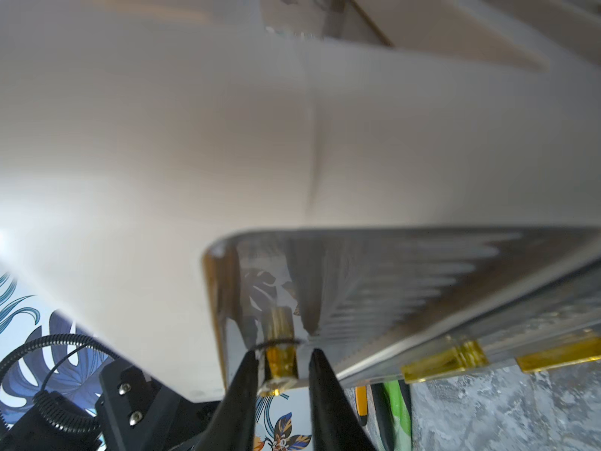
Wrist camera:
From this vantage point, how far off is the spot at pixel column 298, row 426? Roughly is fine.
Along the camera's viewing axis, the spot at pixel column 298, row 426 is 54 cm out.

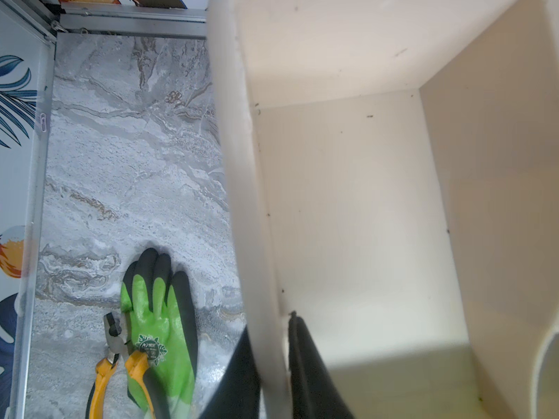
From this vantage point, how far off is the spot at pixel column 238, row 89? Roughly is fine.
Along the camera's viewing axis, the spot at pixel column 238, row 89 is 7 cm out.

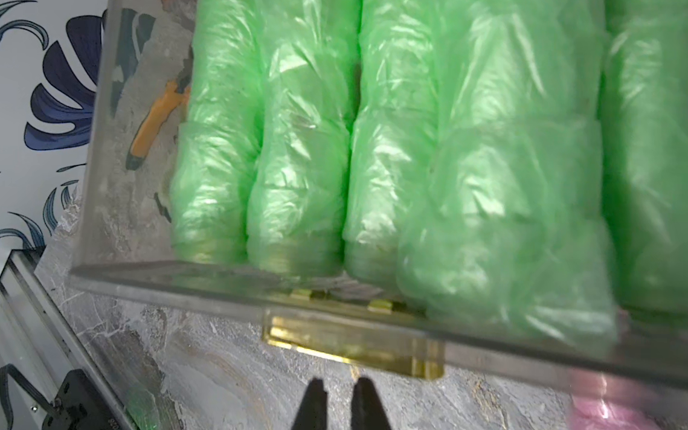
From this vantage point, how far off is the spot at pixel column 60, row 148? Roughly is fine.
Along the camera's viewing axis, the spot at pixel column 60, row 148 is 52 cm out.

